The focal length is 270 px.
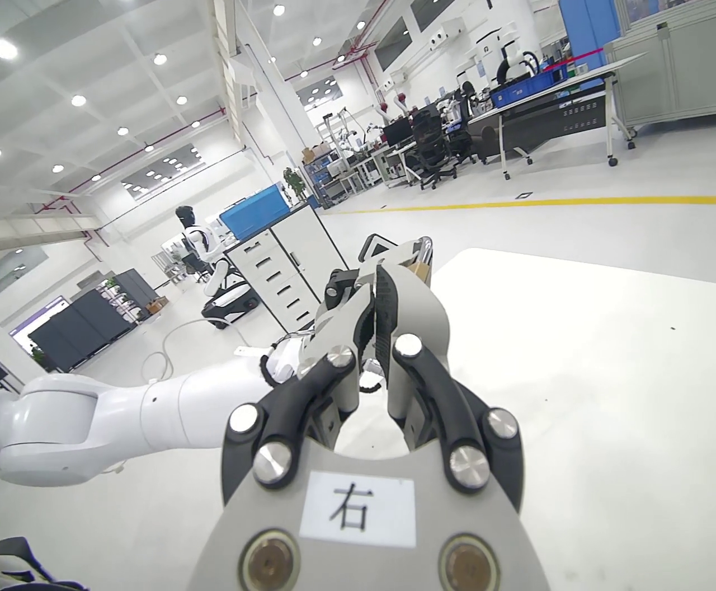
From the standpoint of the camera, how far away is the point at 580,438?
247 millimetres

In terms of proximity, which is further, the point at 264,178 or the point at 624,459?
the point at 264,178

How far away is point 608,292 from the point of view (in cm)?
36.4

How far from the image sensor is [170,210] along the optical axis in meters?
6.435

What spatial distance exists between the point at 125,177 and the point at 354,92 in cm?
624.2

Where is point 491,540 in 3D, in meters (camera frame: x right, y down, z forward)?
(0.027, 0.054, 0.050)

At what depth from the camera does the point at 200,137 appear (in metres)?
6.420

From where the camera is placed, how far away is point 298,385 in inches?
3.41

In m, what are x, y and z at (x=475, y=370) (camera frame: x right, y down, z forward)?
(0.162, 0.131, 0.373)

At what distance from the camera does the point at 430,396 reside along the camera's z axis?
82mm

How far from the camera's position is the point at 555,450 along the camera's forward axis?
0.251 m

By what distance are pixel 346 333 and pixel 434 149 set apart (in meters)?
4.948

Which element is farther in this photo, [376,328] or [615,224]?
[615,224]

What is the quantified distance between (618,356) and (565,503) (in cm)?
17.7

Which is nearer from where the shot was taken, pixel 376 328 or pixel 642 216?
pixel 376 328

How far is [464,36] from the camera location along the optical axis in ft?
17.246

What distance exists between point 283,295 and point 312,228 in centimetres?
58.7

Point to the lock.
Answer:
(421, 270)
